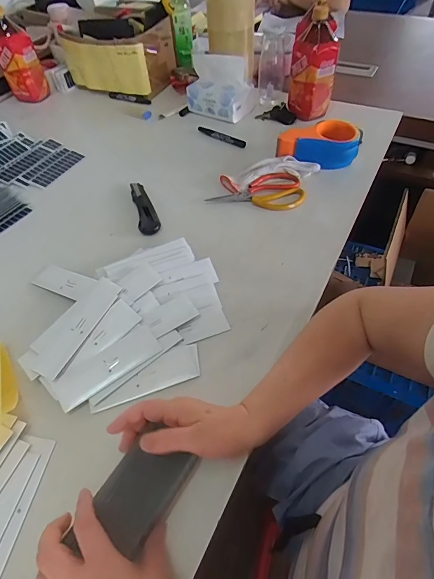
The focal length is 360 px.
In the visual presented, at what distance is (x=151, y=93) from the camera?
920mm

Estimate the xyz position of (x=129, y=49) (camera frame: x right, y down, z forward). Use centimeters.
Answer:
(-20.3, -56.0, 83.1)

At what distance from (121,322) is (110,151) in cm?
47.5

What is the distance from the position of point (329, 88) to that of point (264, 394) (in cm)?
75.0

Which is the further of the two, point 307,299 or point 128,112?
point 128,112

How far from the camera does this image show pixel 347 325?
408 millimetres

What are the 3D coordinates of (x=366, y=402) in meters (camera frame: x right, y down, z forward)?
(0.347, 0.263, 0.828)

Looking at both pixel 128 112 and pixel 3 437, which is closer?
pixel 3 437

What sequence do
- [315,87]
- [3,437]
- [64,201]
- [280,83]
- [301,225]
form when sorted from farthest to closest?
[280,83] → [315,87] → [64,201] → [301,225] → [3,437]

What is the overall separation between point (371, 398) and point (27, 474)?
71.6 cm

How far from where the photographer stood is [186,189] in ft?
2.351

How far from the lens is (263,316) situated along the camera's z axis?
0.514 metres

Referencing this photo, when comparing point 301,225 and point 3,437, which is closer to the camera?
point 3,437

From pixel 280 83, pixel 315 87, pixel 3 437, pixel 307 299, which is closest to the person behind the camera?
pixel 3 437

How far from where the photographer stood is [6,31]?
0.841 metres

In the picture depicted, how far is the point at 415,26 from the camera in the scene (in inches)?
47.80

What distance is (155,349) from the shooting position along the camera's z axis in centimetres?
46.8

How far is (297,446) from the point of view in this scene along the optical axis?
1.933ft

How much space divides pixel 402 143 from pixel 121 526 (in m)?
0.995

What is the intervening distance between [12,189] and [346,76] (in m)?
0.942

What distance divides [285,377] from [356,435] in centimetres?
26.3

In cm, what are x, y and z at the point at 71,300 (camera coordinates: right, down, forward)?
(-21.5, 1.6, 52.6)

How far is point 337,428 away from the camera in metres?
0.581
